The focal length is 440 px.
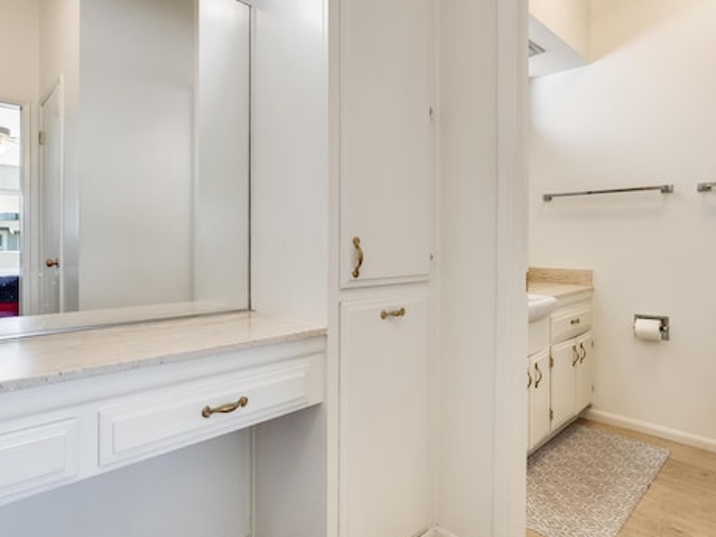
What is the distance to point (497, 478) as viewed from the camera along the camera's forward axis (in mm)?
1505

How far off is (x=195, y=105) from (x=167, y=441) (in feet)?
3.43

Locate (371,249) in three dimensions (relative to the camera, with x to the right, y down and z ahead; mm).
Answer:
(36, -61, 1363)

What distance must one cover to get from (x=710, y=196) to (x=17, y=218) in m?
2.97

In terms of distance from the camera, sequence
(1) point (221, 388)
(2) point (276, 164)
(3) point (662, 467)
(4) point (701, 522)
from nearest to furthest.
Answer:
(1) point (221, 388)
(2) point (276, 164)
(4) point (701, 522)
(3) point (662, 467)

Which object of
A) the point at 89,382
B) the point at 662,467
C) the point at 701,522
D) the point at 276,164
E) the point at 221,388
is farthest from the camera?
the point at 662,467

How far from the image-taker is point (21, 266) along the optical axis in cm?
110

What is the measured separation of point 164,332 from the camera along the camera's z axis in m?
1.17

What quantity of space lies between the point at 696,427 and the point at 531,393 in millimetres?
1081

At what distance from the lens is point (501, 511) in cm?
150

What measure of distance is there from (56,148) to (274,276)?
0.72m

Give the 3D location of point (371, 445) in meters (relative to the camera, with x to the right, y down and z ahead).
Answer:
(0.03, 0.55, 1.41)

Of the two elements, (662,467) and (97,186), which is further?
(662,467)

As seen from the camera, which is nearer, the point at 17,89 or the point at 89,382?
the point at 89,382

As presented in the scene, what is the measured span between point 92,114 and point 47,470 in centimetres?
95

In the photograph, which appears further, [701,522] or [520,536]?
[701,522]

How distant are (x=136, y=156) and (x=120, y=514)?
1055 millimetres

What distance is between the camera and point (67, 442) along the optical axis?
822 millimetres

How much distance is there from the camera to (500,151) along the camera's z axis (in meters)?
1.45

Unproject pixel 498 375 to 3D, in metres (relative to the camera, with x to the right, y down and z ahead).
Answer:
(0.45, 0.35, 1.49)

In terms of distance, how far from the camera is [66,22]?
1.14 meters

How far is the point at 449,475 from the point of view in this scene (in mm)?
1636

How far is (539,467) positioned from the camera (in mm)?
2204
